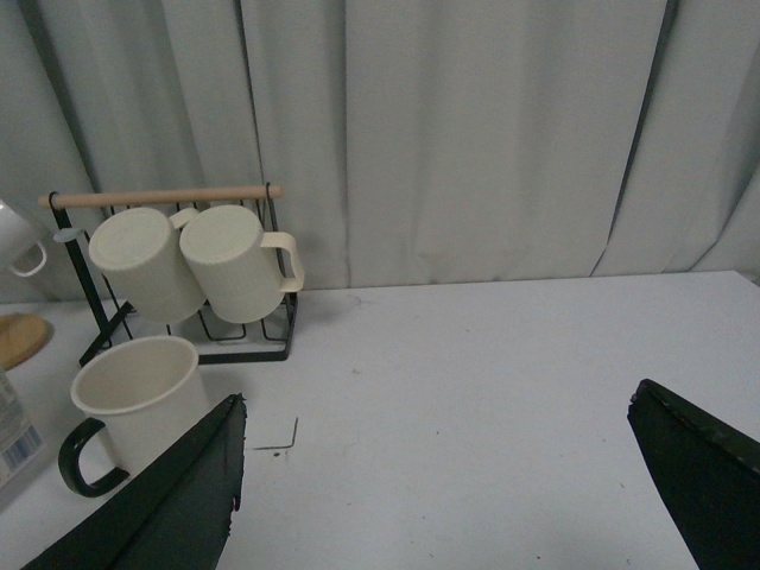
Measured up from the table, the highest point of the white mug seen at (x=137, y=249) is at 17.3 cm.
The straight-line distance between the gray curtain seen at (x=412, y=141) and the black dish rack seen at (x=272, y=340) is 27.4 cm.
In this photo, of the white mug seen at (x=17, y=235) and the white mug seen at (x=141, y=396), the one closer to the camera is the white mug seen at (x=141, y=396).
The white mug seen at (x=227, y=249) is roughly 9.8 cm across.
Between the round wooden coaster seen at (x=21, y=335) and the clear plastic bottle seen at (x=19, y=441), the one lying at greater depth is the round wooden coaster.
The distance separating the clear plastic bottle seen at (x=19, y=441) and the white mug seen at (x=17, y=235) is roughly 24.6 cm.
